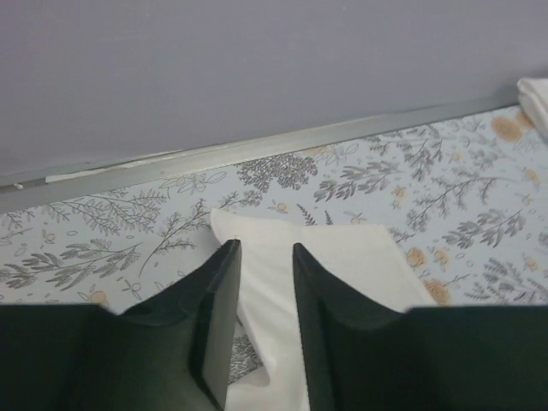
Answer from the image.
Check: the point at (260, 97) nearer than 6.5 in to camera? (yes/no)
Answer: No.
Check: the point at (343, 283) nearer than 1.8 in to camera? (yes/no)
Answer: No.
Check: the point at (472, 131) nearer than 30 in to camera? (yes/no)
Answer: Yes.
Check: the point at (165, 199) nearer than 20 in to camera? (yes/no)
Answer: Yes.
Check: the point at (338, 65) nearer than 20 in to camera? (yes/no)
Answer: Yes.
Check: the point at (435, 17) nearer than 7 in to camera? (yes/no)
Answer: No.
